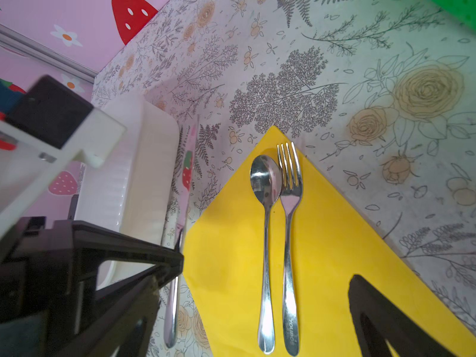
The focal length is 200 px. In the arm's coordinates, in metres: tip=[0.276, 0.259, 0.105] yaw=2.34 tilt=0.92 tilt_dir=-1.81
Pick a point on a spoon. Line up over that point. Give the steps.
Spoon: at (266, 171)
Spot straight below the gripper: (314, 264)
Error right in the picture ≈ -0.032 m
Error up in the picture ≈ 0.074 m
Picture right, in the arm's axes = (cos(yaw), sin(yaw)) = (cos(2.34), sin(2.34)) = (-0.696, 0.718)
Picture up, in the arm's axes = (-sin(yaw), cos(yaw)) = (-0.718, -0.696)
Move = error right × picture right + error up × picture up = -0.032 × (-0.696, 0.718) + 0.074 × (-0.718, -0.696) = (-0.031, -0.074) m
Goal = tip + move = (0.276, 0.259) + (-0.031, -0.074) = (0.245, 0.185) m
Length of the move = √((-0.031)² + (-0.074)²) = 0.080 m
Lined up already (within 0.02 m)? 0.080 ≥ 0.02, so no
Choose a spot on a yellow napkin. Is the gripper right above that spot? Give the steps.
Yellow napkin: at (339, 248)
Spot straight below the gripper: (314, 264)
Error right in the picture ≈ 0.021 m
Error up in the picture ≈ 0.012 m
Picture right, in the arm's axes = (cos(yaw), sin(yaw)) = (cos(2.34), sin(2.34)) = (-0.696, 0.718)
Picture up, in the arm's axes = (-sin(yaw), cos(yaw)) = (-0.718, -0.696)
Move = error right × picture right + error up × picture up = 0.021 × (-0.696, 0.718) + 0.012 × (-0.718, -0.696) = (-0.023, 0.007) m
Goal = tip + move = (0.276, 0.259) + (-0.023, 0.007) = (0.253, 0.266) m
Length of the move = √((-0.023)² + 0.007²) = 0.024 m
Lined up (within 0.02 m)? 0.024 ≥ 0.02, so no
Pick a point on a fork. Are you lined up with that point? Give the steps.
Fork: at (291, 191)
Spot straight below the gripper: (314, 264)
Error right in the picture ≈ -0.015 m
Error up in the picture ≈ 0.058 m
Picture right, in the arm's axes = (cos(yaw), sin(yaw)) = (cos(2.34), sin(2.34)) = (-0.696, 0.718)
Picture up, in the arm's axes = (-sin(yaw), cos(yaw)) = (-0.718, -0.696)
Move = error right × picture right + error up × picture up = -0.015 × (-0.696, 0.718) + 0.058 × (-0.718, -0.696) = (-0.031, -0.051) m
Goal = tip + move = (0.276, 0.259) + (-0.031, -0.051) = (0.245, 0.208) m
Length of the move = √((-0.031)² + (-0.051)²) = 0.060 m
Lined up (within 0.02 m)? 0.060 ≥ 0.02, so no
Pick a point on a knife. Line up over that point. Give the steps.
Knife: at (170, 317)
Spot straight below the gripper: (314, 264)
Error right in the picture ≈ -0.115 m
Error up in the picture ≈ -0.044 m
Picture right, in the arm's axes = (cos(yaw), sin(yaw)) = (cos(2.34), sin(2.34)) = (-0.696, 0.718)
Picture up, in the arm's axes = (-sin(yaw), cos(yaw)) = (-0.718, -0.696)
Move = error right × picture right + error up × picture up = -0.115 × (-0.696, 0.718) + (-0.044) × (-0.718, -0.696) = (0.112, -0.052) m
Goal = tip + move = (0.276, 0.259) + (0.112, -0.052) = (0.388, 0.207) m
Length of the move = √(0.112² + (-0.052)²) = 0.123 m
Lined up already (within 0.02 m)? 0.123 ≥ 0.02, so no
